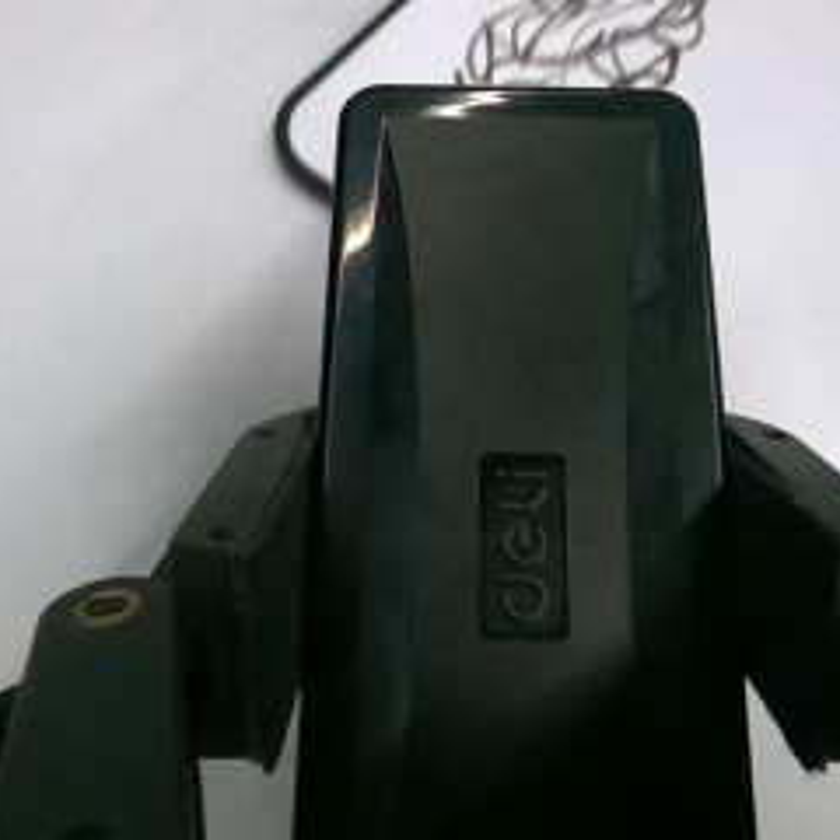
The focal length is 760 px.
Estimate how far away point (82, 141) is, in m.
0.187
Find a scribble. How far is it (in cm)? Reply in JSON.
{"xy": [551, 43], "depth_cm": 20.2}
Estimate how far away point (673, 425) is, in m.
0.083
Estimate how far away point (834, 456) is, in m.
0.162
